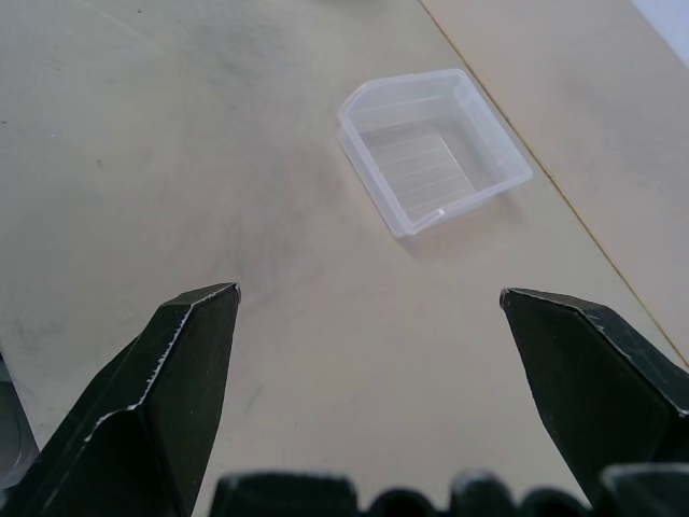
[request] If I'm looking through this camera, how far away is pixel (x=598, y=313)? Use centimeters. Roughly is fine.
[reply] About 7 centimeters.
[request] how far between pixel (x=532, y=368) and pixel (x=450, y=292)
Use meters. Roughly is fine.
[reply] 0.19 meters
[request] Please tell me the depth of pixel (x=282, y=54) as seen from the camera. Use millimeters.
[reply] Around 319 millimeters.
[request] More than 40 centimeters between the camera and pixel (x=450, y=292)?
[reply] no
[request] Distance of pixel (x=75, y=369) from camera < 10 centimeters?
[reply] no
